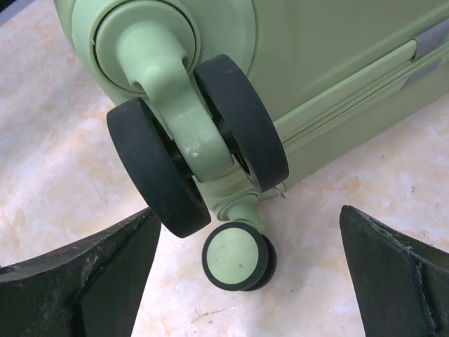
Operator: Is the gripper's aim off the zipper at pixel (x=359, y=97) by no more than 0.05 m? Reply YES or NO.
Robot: NO.
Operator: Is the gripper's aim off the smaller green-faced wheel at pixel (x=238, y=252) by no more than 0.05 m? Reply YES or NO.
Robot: NO.
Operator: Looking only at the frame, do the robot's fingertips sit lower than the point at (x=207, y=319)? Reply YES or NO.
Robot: NO.
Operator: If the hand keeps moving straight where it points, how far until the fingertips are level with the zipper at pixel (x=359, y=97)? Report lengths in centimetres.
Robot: Looks like 10.5 cm.
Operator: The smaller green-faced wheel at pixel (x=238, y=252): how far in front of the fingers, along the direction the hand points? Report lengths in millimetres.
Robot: Around 27 mm to go.
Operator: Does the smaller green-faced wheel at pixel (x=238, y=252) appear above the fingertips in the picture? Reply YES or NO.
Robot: NO.
